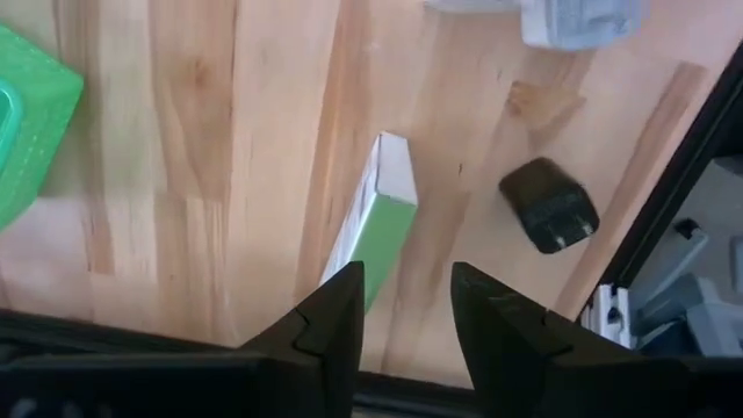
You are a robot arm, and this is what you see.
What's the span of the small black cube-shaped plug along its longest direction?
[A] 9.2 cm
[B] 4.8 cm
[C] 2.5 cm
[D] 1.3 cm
[B]
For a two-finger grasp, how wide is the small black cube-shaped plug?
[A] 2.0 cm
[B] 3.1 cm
[B]
